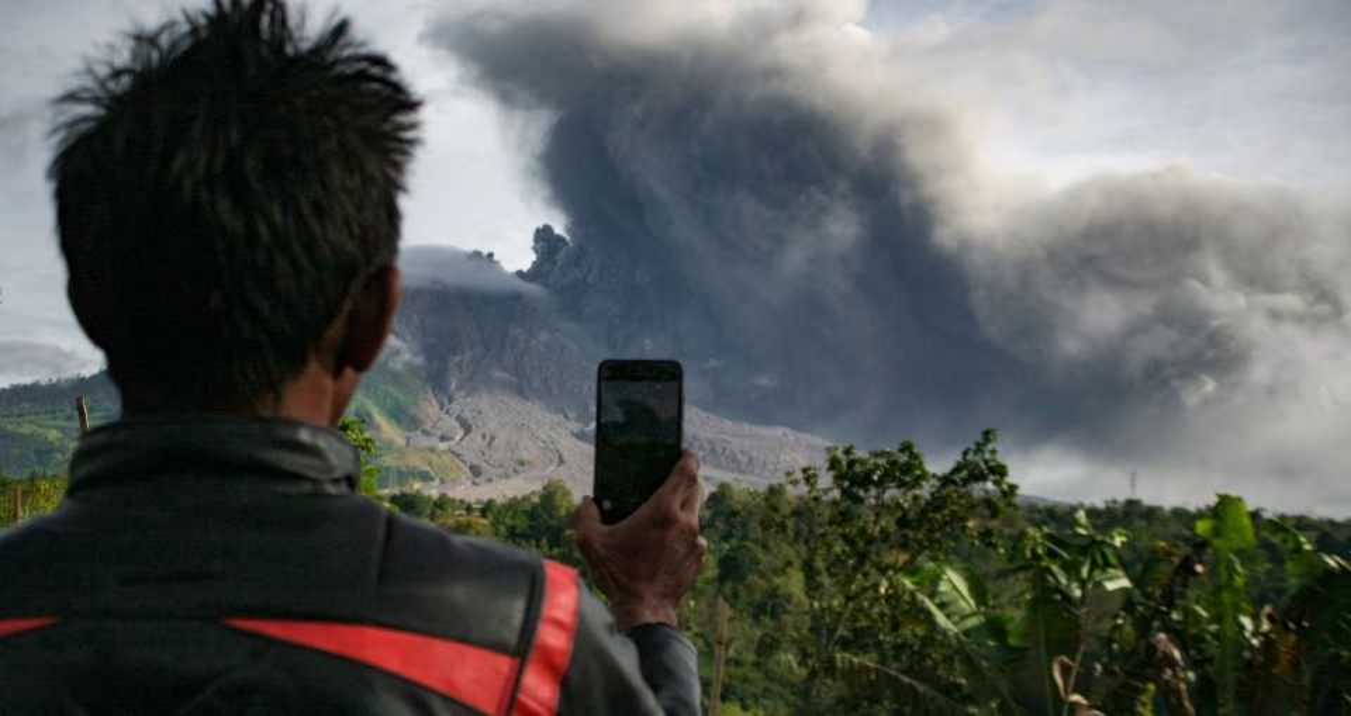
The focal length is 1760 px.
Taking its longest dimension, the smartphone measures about 0.13 metres.
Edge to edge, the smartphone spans 0.07 metres.
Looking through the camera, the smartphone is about 1.39 metres away.
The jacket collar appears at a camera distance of 1.03 metres.
